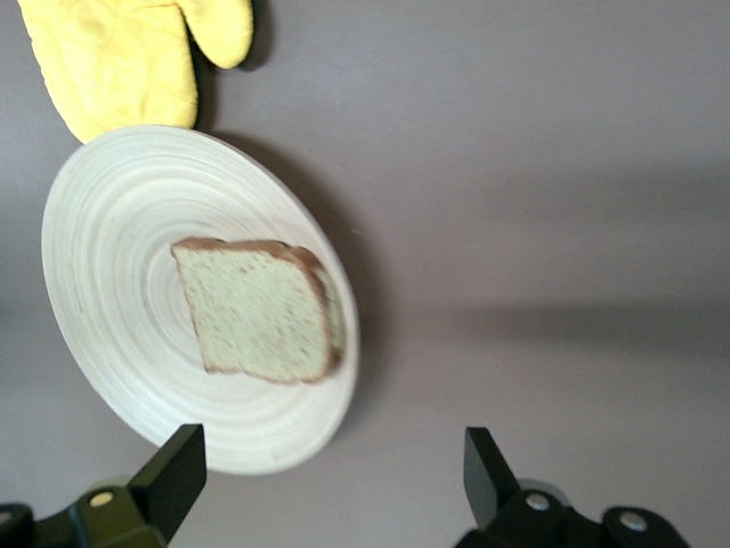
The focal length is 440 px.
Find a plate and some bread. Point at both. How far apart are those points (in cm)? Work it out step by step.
Plate: at (145, 187), depth ≈ 34.0 cm
Bread: at (262, 297), depth ≈ 31.2 cm
Gap in the image plane ≈ 12.9 cm
Depth gap = 34.0 - 31.2 = 2.8 cm
Total distance = sqrt(gap in the image plane^2 + depth gap^2) = sqrt(12.9^2 + 2.8^2) = 13.2 cm
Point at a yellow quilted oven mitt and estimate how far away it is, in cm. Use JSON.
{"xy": [115, 62], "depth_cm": 30.6}
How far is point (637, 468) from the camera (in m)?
0.307
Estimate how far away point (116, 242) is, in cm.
37.5
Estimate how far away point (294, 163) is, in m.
0.322
